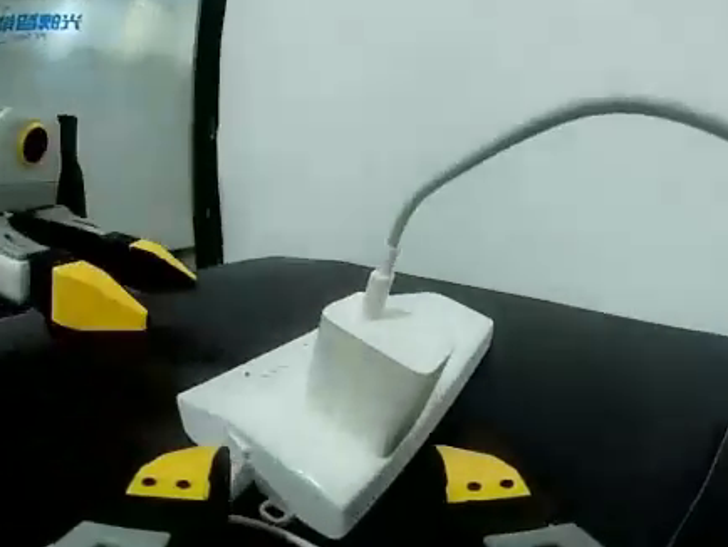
How far do you reckon point (x=488, y=423) is from point (x=512, y=447) (inches)? Round it. Tell me briefly.
Somewhere around 1 inch.
Find the distance between point (x=158, y=317) and point (x=480, y=289). Use inches. Round it. Tell me briefly.
Roughly 15 inches in a straight line.
Is the camera more than 9.8 inches away from point (x=158, y=317)?
yes
Could you tell me how far apart point (x=187, y=88) and point (x=452, y=143) really are (inches)? Round it. Tell me briefly.
Close to 25 inches.
Depth estimate for point (x=452, y=143), please. Use inches. Round it. Tell me briefly.
Estimated at 18 inches.
